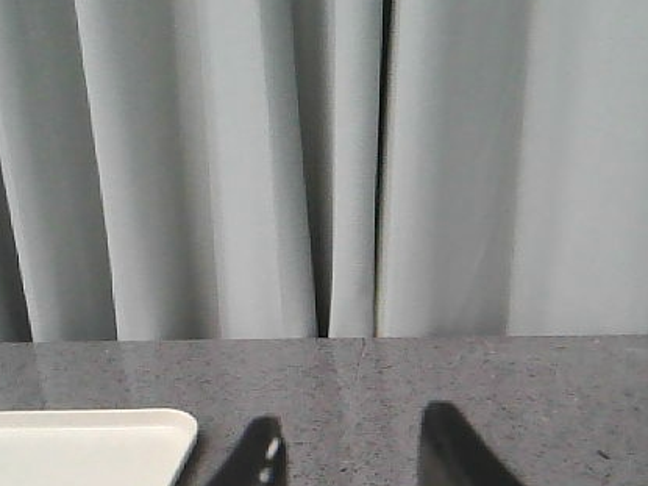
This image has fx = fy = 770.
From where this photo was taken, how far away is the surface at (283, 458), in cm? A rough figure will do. That's 10 centimeters.
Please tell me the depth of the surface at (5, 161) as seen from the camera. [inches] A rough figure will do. Around 27 inches.
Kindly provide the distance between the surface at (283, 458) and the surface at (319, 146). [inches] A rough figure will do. Around 23 inches.
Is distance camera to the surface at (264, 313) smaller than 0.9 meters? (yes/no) Yes.
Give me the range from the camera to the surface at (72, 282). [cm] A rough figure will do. I'd estimate 74 centimeters.
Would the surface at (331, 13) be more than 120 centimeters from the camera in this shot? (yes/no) No.
